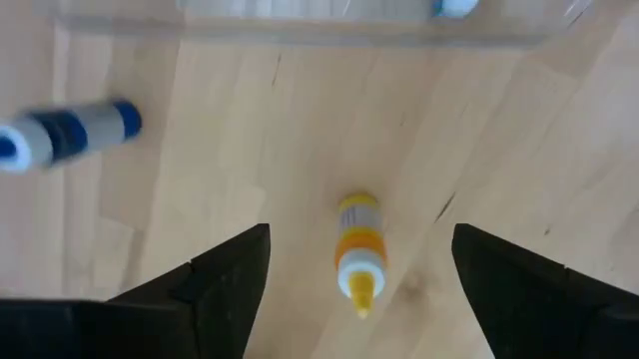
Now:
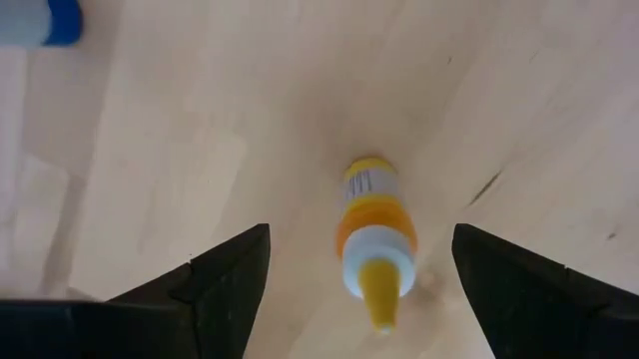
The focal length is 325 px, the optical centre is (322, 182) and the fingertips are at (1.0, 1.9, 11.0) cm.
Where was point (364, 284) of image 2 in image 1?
[353, 291]
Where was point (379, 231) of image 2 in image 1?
[361, 253]
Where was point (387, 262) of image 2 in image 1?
[366, 275]
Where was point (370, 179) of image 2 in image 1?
[355, 215]
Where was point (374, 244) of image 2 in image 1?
[358, 262]
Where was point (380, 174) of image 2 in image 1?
[364, 208]
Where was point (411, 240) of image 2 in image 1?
[383, 258]
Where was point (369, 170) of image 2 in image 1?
[355, 206]
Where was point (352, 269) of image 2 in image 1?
[345, 281]
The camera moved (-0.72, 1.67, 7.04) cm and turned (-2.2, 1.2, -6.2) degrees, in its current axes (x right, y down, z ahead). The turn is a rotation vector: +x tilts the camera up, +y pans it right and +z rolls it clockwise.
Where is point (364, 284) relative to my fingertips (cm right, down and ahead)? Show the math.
Match in image 1: (353, 291)
Lens distortion: small
With the camera's turn undone = (353, 291) rotated by (2.2, -1.2, 6.2) degrees = (335, 279)
Shift in x = 335 - 364 = -29 px
Pixels from centre = 335 - 322 = 13 px
Depth = (focal length * move right - pixels from centre * move ahead) / shift = (325 * (-0.72) - 13 * 7.04) / (-29) = (-234 - 91.52) / (-29) = -325.52 / (-29) = 11.2 cm
Right of the camera = (x - centre x) * depth / focal length = (364 - 322) * 11.2 / 325 = 1.4 cm
Down from the camera = (y - centre y) * depth / focal length = (284 - 182) * 11.2 / 325 = 3.5 cm
From the fingertips = (right, down, depth) - fingertips = (1.4, 3.5, 11.2) - (1.0, 1.9, 11.0) = (0.4, 1.6, 0.2) cm
Is that point where the fingertips would close? maybe
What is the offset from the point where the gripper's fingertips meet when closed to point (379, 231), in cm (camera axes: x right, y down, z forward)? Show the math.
Match in image 1: (361, 253)
Lens distortion: small
With the camera's turn undone = (361, 253) rotated by (2.2, -1.2, 6.2) degrees = (347, 243)
Shift in x = 347 - 379 = -32 px
Pixels from centre = 347 - 322 = 25 px
Depth = (focal length * move right - pixels from centre * move ahead) / shift = (325 * (-0.72) - 25 * 7.04) / (-32) = (-234 - 176) / (-32) = -410 / (-32) = 12.8 cm
Right of the camera = (x - centre x) * depth / focal length = (379 - 322) * 12.8 / 325 = 2.2 cm
Down from the camera = (y - centre y) * depth / focal length = (231 - 182) * 12.8 / 325 = 1.9 cm
From the fingertips = (right, down, depth) - fingertips = (2.2, 1.9, 12.8) - (1.0, 1.9, 11.0) = (1.2, 0.0, 1.8) cm
Is that point where the fingertips would close? no
